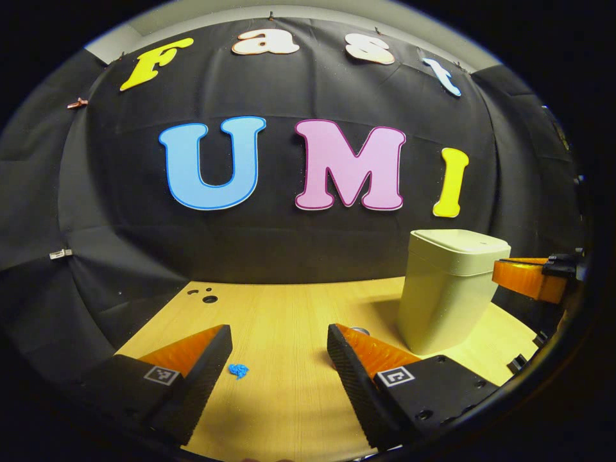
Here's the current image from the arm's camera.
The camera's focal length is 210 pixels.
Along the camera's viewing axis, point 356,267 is 704 mm out.
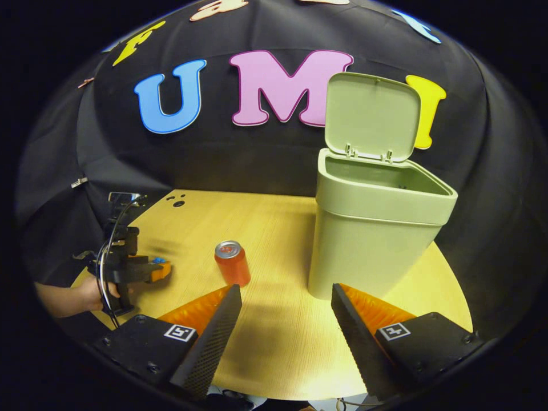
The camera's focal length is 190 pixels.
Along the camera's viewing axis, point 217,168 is 679 mm out.
